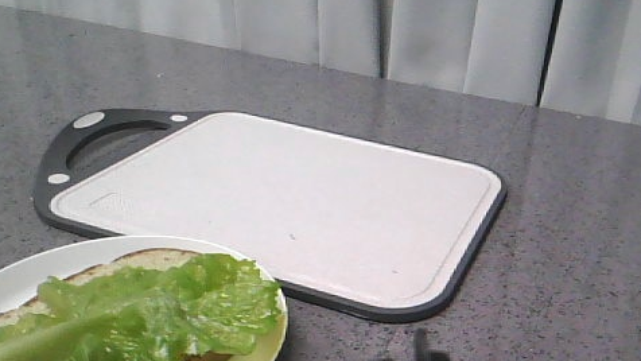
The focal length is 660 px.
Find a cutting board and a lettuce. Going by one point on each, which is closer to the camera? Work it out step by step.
Cutting board: at (368, 229), depth ≈ 49.8 cm
Lettuce: at (120, 330), depth ≈ 33.0 cm
Comparison: 33.0 < 49.8
Closer to the camera: lettuce
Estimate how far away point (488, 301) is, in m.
0.439
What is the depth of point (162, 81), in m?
0.743
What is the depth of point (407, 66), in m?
0.823
